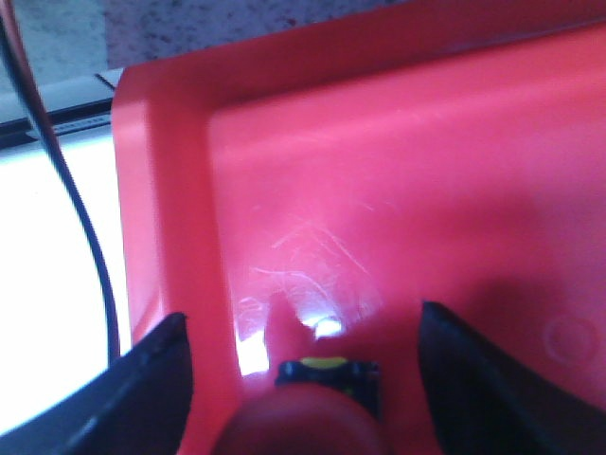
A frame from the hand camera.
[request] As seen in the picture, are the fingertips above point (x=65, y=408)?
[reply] yes
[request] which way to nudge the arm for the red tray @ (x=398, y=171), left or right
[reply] right
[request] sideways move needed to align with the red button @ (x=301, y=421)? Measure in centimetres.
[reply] left 0.3 centimeters
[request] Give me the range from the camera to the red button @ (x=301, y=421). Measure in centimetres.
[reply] 13.3 centimeters
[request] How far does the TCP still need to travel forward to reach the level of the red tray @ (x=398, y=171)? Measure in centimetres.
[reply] 6.9 centimeters
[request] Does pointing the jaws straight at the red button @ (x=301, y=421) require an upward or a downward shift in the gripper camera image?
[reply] down
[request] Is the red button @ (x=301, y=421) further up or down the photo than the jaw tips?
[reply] down
